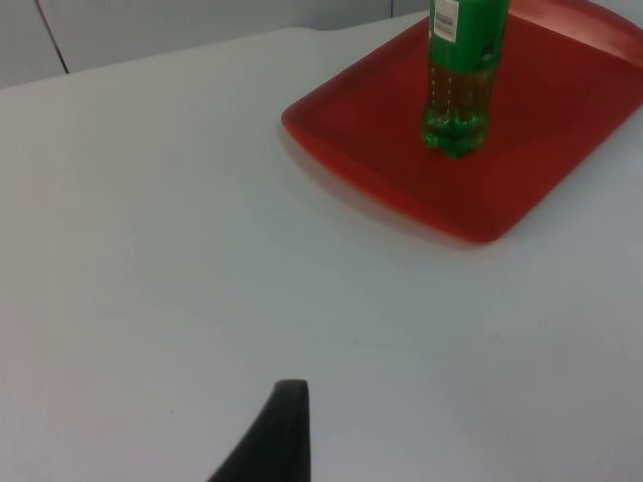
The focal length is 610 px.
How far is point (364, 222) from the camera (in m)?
0.54
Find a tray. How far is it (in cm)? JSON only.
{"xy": [382, 161], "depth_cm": 58.4}
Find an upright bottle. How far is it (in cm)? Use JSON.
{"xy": [460, 90], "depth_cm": 52.7}
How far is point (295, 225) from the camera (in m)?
0.54
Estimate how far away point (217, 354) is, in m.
0.46
